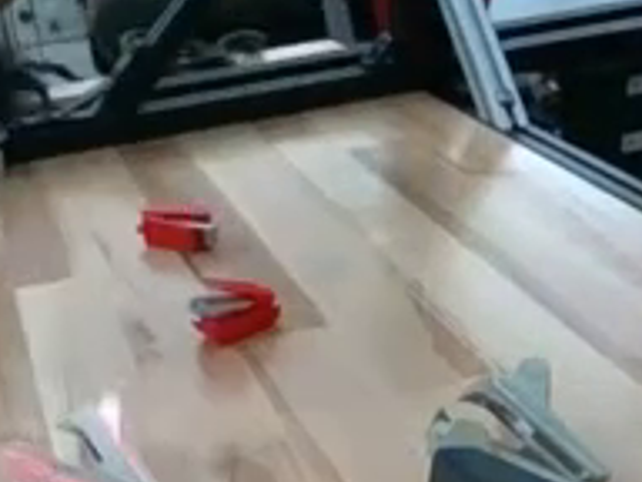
Quick one: depth of the spot at pixel (229, 430) (inches)? No need to be exact. Spell it out. -> seventeen inches
What's the distance to the spot at pixel (443, 326) from the camera position (inches)? No need to be exact. Spell it out. -> twenty inches
How far does the spot at pixel (402, 426) lie from the point of view of this shot (inches)? No need to be exact. Spell it out. -> seventeen inches
Depth to the spot at pixel (550, 219), please. Answer in inches. No need to be exact. Spell it out. -> twenty-four inches
the spot at pixel (633, 48) or the spot at pixel (583, 396) nearer to camera -> the spot at pixel (583, 396)
If you measured straight from the spot at pixel (229, 430) to the spot at pixel (550, 219) with a ruler, what would you get (inches)? No need to be exact. Spell it out. -> ten inches
Range to the spot at pixel (570, 386) (inches)? No need to be exact. Spell it out. -> eighteen inches
